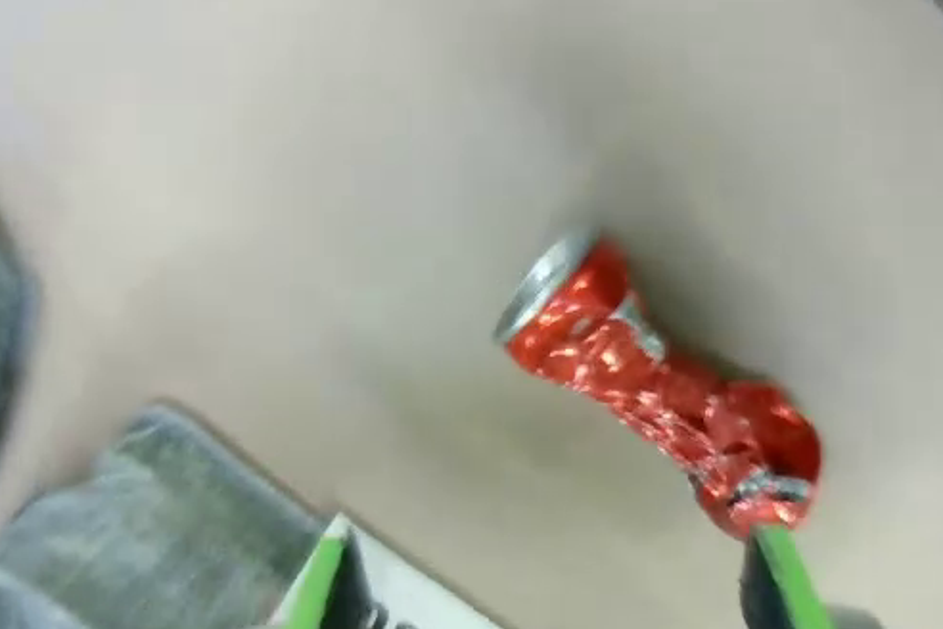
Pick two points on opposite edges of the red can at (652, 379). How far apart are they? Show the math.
Real size ≈ 12.8 cm
Endpoints: (529, 273), (806, 512)
Size in the image = √((806 - 529)² + (512 - 273)²) = 366 px
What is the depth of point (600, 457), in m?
0.270
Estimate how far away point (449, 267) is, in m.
0.248
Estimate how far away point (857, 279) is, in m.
0.247
